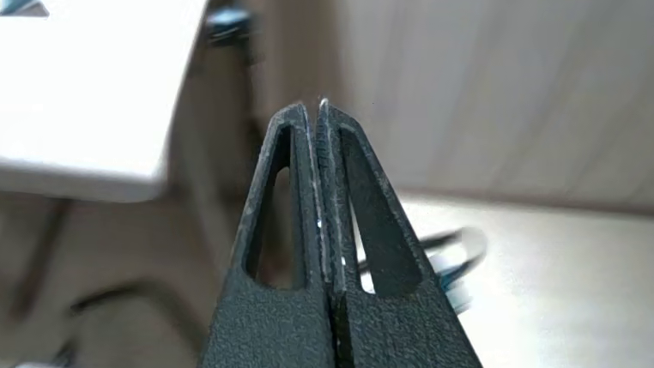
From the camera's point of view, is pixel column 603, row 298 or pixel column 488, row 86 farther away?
pixel column 603, row 298
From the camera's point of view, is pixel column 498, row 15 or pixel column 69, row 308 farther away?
pixel column 69, row 308
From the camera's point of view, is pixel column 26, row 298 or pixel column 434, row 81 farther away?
pixel column 26, row 298
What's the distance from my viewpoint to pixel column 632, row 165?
39.2 in
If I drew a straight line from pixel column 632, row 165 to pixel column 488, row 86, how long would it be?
13.3 in
